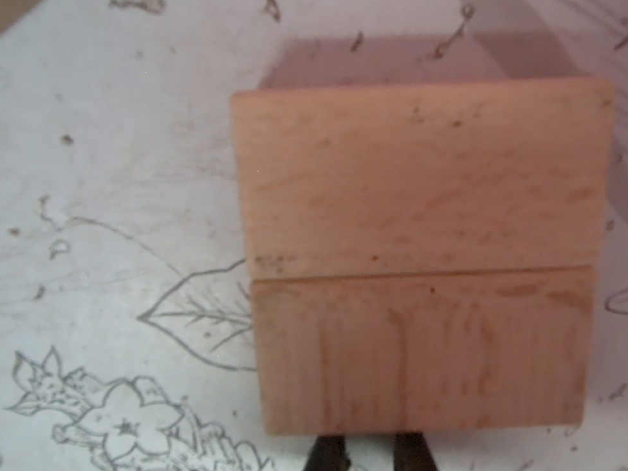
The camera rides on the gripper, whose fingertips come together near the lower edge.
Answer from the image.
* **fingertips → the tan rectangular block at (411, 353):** 3.2 centimeters
